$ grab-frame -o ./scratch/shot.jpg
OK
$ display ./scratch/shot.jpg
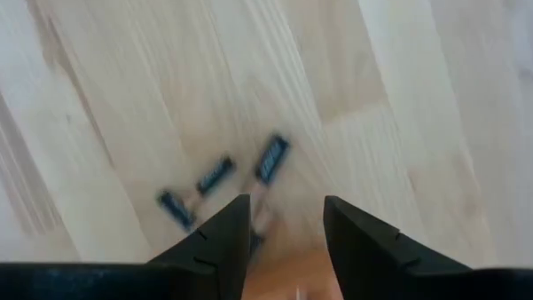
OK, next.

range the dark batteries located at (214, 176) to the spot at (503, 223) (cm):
21.3
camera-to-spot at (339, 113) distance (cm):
19.4
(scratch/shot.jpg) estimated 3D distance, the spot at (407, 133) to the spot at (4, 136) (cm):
26.5
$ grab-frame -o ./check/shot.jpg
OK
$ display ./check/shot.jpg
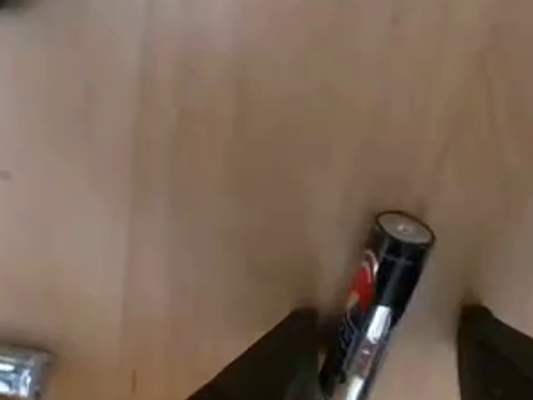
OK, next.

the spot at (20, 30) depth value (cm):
8.3
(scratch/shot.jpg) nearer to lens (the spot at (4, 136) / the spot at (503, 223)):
spot at (4, 136)
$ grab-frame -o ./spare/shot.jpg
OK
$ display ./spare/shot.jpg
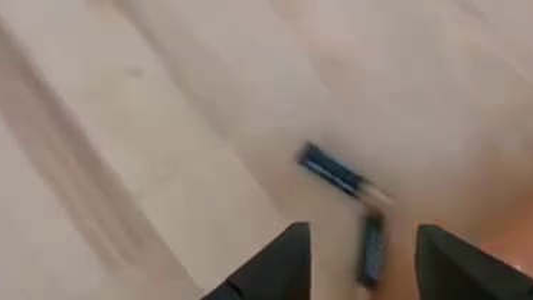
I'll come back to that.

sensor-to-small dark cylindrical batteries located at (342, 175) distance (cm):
19.4
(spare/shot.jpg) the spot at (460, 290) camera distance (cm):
7.6
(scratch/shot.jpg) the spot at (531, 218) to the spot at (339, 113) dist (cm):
16.5
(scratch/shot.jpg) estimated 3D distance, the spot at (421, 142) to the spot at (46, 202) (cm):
25.6
